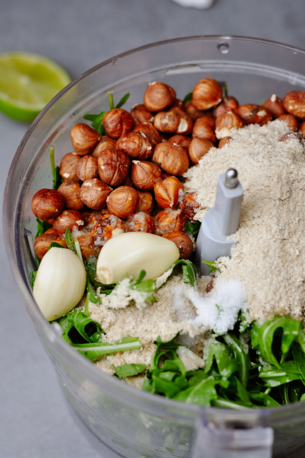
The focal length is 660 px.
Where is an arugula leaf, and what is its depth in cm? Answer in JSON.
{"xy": [104, 348], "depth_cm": 23.0}
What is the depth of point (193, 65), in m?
0.31
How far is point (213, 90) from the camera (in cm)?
29.3
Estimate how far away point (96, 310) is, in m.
0.24
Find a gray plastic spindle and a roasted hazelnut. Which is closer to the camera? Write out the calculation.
Gray plastic spindle: at (220, 222), depth ≈ 23.5 cm
Roasted hazelnut: at (173, 122), depth ≈ 28.6 cm
Depths: 23.5 < 28.6
Closer to the camera: gray plastic spindle
